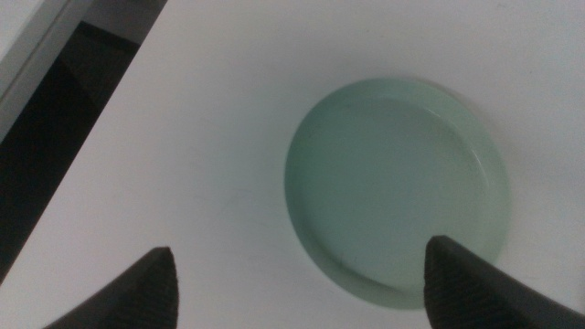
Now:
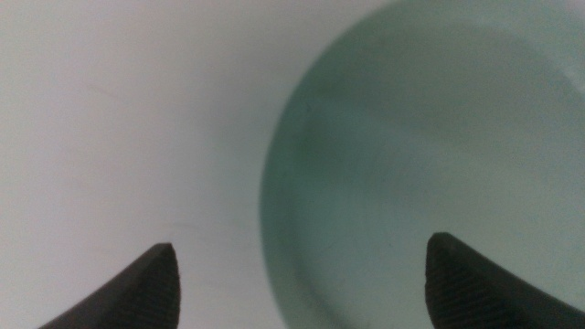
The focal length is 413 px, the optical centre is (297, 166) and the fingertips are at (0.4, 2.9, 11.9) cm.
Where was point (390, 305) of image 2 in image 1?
[357, 244]
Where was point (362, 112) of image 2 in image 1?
[341, 137]
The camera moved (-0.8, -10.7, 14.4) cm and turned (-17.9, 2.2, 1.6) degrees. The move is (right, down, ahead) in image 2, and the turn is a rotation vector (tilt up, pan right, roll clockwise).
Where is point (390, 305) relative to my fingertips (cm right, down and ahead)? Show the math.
In image 1: (357, 244)
Lens distortion: small
Without the rotation = (357, 244) rotated by (17.9, -2.2, -1.6) degrees = (341, 112)
Shift in y = 112 - 305 = -193 px
Pixels from centre = 112 - 166 = -54 px
Depth = (focal length · move down - pixels from centre · move ahead) / shift = (413 · (-10.7) - (-54) · 14.4) / (-193) = (-4419.1 - (-777.6)) / (-193) = -3641.5 / (-193) = 18.9 cm
Right of the camera = (x - centre x) · depth / focal length = (390 - 297) · 18.9 / 413 = 4.3 cm
Down from the camera = (y - centre y) · depth / focal length = (305 - 166) · 18.9 / 413 = 6.4 cm
Offset = (right, down, depth) - fingertips = (4.3, 6.4, 18.9) - (0.4, 2.9, 11.9) = (3.9, 3.5, 7.0) cm
Between the fingers? no
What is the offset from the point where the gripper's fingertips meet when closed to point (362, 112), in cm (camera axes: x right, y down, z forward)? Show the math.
In image 1: (341, 137)
Lens distortion: small
Without the rotation = (341, 137) rotated by (17.9, -2.2, -1.6) degrees = (325, -1)
Shift in y = -1 - 112 = -113 px
Pixels from centre = -1 - 166 = -167 px
Depth = (focal length · move down - pixels from centre · move ahead) / shift = (413 · (-10.7) - (-167) · 14.4) / (-113) = (-4419.1 - (-2404.8)) / (-113) = -2014.3 / (-113) = 17.8 cm
Right of the camera = (x - centre x) · depth / focal length = (362 - 297) · 17.8 / 413 = 2.8 cm
Down from the camera = (y - centre y) · depth / focal length = (112 - 166) · 17.8 / 413 = -2.3 cm
Offset = (right, down, depth) - fingertips = (2.8, -2.3, 17.8) - (0.4, 2.9, 11.9) = (2.4, -5.2, 5.9) cm
Between the fingers? no
